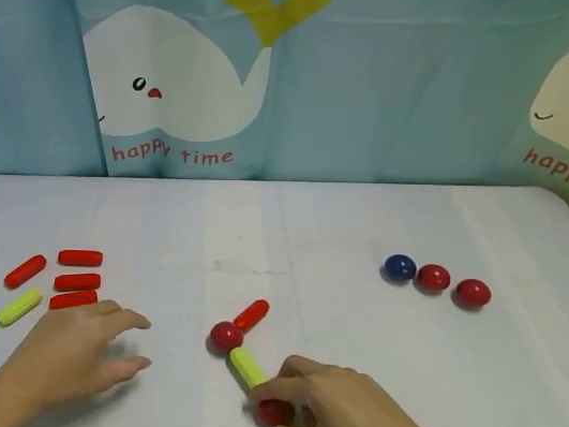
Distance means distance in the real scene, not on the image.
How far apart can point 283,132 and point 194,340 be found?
0.319m

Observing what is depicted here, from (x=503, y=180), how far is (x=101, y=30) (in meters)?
0.652

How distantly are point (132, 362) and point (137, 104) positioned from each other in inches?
13.24

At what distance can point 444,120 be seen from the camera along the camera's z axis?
0.723 meters

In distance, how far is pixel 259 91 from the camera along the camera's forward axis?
62.8cm

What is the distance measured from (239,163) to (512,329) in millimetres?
379

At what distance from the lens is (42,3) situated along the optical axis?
0.479 metres

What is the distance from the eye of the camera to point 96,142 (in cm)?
65.3

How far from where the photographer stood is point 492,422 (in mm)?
573

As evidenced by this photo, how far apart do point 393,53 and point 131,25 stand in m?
0.299

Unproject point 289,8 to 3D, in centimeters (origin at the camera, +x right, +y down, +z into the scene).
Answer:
(0.8, -24.1, 52.9)

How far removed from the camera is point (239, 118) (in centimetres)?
65.5

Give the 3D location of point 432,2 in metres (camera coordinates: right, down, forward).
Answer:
(0.151, -0.241, 0.543)

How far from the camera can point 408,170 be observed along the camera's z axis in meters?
0.814

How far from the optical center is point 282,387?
0.473m

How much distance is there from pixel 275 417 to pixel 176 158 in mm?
370

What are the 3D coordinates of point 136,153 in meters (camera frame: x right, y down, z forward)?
(-0.205, -0.091, 0.689)

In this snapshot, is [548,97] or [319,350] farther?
[548,97]

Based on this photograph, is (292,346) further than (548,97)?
No

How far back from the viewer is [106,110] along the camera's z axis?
596 mm
